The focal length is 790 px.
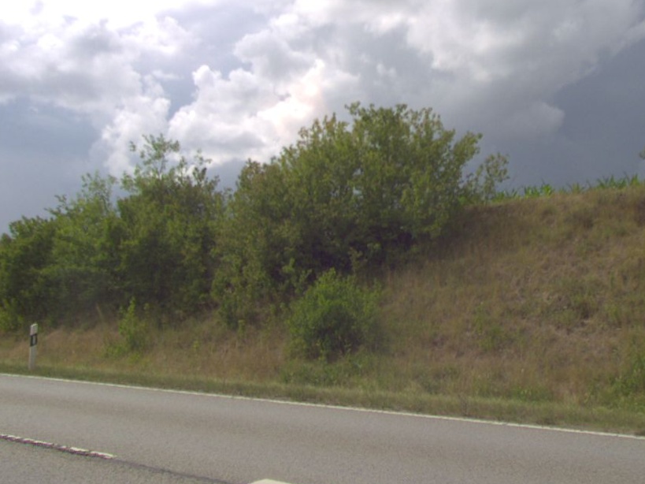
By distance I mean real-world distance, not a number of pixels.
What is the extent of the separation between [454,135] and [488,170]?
1.17 metres

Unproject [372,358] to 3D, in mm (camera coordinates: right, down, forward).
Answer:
(938, 2145, 14798)

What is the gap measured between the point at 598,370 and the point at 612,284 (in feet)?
8.94

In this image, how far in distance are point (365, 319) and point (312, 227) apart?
15.4ft

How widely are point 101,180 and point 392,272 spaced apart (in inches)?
427

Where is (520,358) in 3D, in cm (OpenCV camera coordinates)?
(329, 187, 1300)

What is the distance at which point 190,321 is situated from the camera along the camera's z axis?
65.6 ft

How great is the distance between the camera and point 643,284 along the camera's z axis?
13.8m

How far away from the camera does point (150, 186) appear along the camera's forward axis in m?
27.5

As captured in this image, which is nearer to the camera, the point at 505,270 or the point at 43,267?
the point at 505,270

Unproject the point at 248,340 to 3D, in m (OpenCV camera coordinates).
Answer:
(-1.69, 2.19, 17.91)

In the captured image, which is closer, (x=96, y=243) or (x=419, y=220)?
(x=419, y=220)

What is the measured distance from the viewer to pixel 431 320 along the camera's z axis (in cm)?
1530

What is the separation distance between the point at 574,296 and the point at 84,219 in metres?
20.7

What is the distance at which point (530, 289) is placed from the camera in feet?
49.7

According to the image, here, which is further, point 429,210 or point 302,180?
point 302,180

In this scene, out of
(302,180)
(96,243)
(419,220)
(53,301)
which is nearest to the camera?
(419,220)

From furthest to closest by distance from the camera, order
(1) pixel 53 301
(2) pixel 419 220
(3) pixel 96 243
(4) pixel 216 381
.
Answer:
1. (3) pixel 96 243
2. (1) pixel 53 301
3. (2) pixel 419 220
4. (4) pixel 216 381

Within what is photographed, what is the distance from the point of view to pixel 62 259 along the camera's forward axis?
79.1 feet

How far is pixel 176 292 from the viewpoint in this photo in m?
21.0

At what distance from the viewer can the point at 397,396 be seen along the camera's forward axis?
36.3ft

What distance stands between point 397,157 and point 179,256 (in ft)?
21.3

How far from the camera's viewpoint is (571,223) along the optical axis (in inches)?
656
